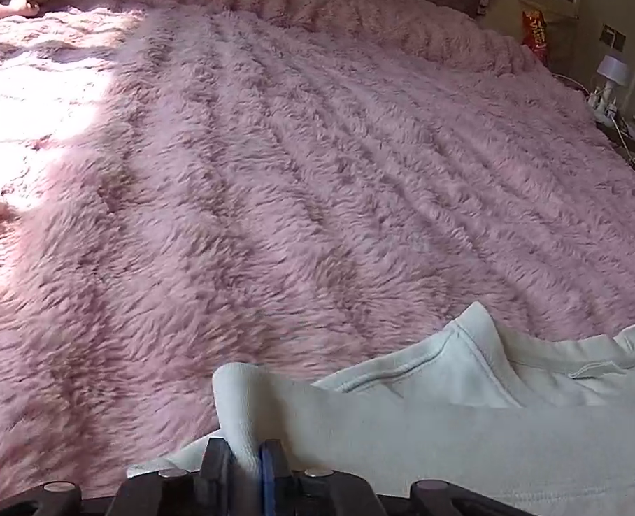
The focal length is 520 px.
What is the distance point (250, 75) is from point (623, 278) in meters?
0.49

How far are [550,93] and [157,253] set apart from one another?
50.03 inches

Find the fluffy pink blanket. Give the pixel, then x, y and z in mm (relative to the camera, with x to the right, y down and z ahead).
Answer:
(248,173), at (-50, -63, 381)

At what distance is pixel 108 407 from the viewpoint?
0.18 metres

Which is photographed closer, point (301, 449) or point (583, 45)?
point (301, 449)

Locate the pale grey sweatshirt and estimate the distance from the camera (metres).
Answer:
[561, 461], 0.191 metres

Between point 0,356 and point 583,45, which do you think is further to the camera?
point 583,45

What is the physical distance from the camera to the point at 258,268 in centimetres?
28.1

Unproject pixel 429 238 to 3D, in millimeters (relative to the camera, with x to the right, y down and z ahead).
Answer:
(81, -15, 374)

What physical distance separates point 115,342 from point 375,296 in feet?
0.47

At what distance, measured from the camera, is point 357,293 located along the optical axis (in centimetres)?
28.7

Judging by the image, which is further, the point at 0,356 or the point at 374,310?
the point at 374,310

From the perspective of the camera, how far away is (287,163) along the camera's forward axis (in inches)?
16.34

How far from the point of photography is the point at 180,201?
0.32 meters

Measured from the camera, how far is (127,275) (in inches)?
9.69

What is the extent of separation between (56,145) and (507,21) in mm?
1818

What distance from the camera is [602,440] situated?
0.21m

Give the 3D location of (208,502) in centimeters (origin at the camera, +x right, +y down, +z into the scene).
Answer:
(-2.1, 4.7, 9.2)

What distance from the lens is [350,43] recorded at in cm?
116.2
